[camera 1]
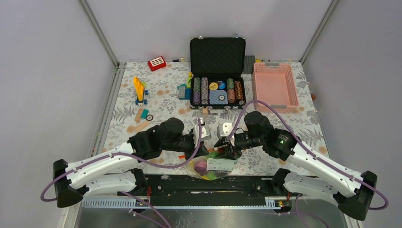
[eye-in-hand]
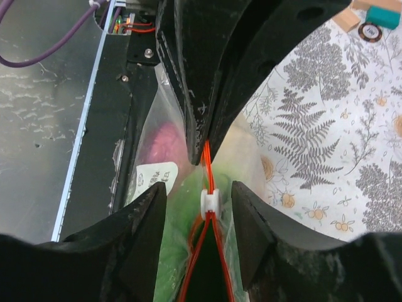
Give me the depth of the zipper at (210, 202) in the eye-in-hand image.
~137 mm
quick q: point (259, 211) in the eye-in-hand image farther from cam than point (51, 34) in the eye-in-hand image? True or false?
false
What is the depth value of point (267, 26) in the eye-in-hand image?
~92 mm
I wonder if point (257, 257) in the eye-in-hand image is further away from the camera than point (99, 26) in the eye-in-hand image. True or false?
false
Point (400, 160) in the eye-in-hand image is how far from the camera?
~387 mm
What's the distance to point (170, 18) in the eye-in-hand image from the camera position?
~125 mm
